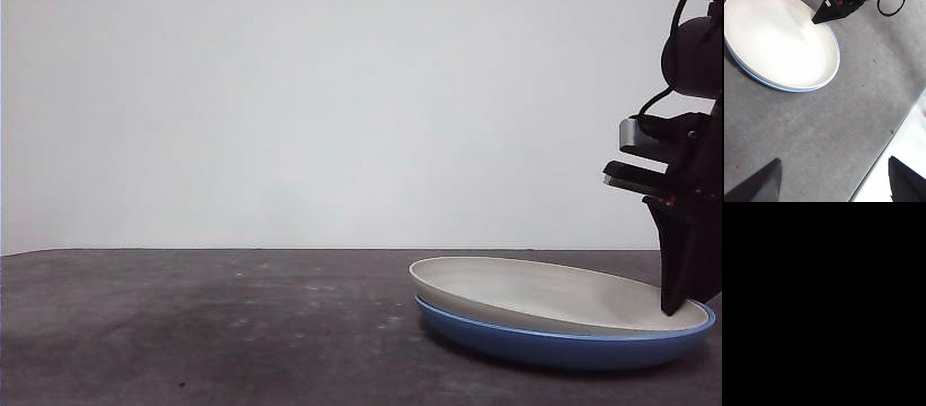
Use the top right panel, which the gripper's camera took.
In reality, the white plate located at column 779, row 37 is 21 centimeters wide.
The depth of the desk located at column 821, row 137 is 40 centimeters.
